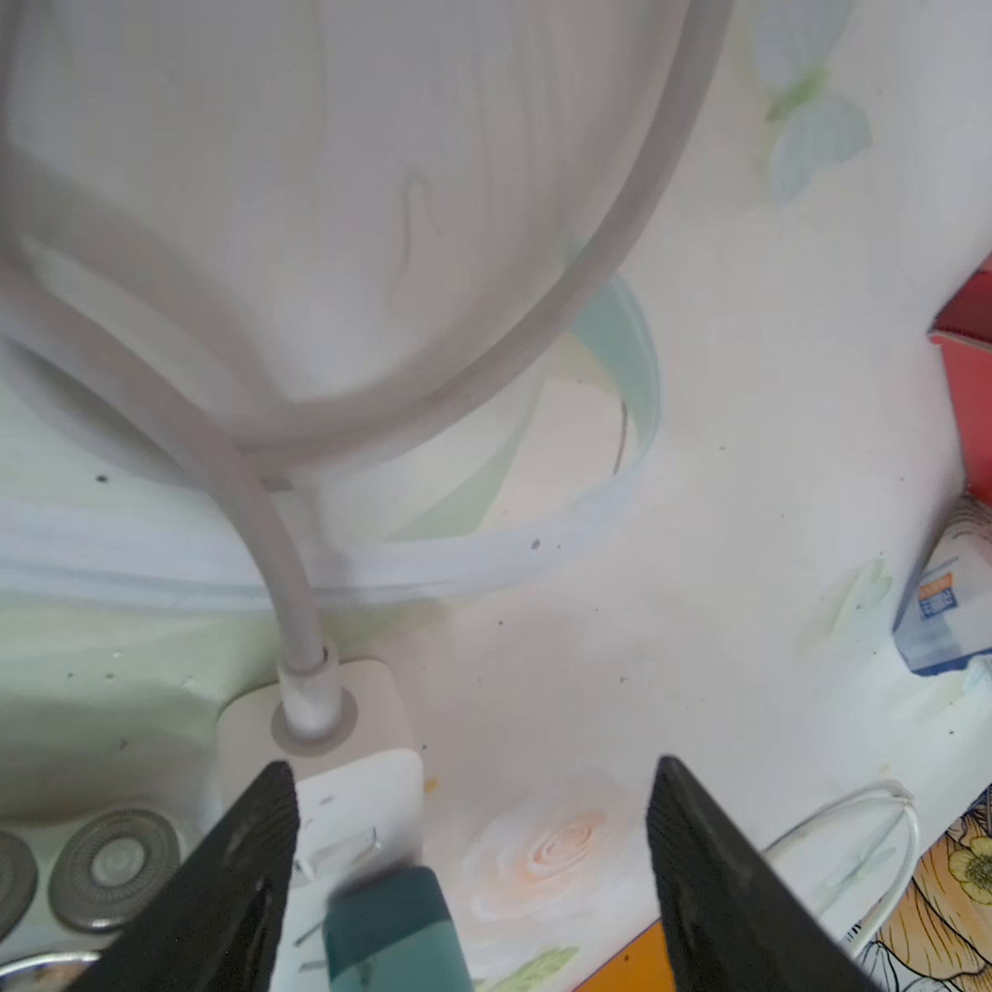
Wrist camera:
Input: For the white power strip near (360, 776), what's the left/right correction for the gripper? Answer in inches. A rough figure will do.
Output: 1 in left
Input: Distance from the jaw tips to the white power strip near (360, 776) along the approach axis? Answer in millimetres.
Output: 14 mm
